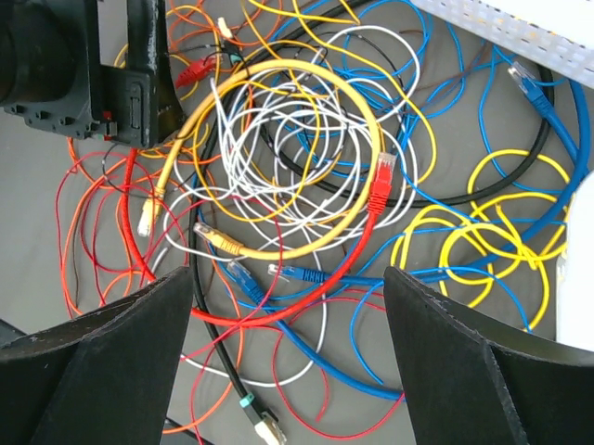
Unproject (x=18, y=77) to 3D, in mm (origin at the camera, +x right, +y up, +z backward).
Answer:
(-147, 78, -190)

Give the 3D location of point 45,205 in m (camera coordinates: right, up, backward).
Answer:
(-0.241, 0.019, -0.345)

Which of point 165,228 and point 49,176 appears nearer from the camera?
point 165,228

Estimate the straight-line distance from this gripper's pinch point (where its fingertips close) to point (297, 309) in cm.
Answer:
12.5

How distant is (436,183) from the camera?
0.907 ft

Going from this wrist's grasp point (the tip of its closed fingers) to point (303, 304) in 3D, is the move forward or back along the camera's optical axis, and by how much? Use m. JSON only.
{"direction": "forward", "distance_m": 0.118}

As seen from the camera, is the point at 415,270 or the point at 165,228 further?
the point at 165,228

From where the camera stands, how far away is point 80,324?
86mm

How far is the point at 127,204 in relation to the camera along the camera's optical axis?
31.4 cm

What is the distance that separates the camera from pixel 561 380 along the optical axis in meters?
0.051

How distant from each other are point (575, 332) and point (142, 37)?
11.22 inches

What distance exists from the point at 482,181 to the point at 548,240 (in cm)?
6.1

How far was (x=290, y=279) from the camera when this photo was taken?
28.8cm

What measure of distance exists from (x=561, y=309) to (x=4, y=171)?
0.466m

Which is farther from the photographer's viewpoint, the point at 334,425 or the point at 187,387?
the point at 187,387

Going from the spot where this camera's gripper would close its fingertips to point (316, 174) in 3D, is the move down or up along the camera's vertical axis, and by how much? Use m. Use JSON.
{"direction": "up", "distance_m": 0.059}

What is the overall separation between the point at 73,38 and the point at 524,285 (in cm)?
33.4

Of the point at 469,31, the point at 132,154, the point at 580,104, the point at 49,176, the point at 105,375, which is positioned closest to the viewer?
the point at 105,375

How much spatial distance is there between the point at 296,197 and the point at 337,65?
11.8 centimetres

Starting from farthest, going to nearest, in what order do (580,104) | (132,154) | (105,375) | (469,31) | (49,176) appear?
(49,176), (132,154), (469,31), (580,104), (105,375)

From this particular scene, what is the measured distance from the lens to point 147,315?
100 mm

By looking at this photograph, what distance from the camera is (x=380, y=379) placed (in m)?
0.265

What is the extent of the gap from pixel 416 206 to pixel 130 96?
8.43 inches

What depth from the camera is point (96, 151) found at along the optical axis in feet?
1.119

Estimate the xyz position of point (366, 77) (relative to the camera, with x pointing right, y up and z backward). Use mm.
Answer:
(56, 120, -293)

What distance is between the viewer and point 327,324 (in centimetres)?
27.8

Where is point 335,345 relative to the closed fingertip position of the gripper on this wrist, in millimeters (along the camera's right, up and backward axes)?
(33, -71, -126)
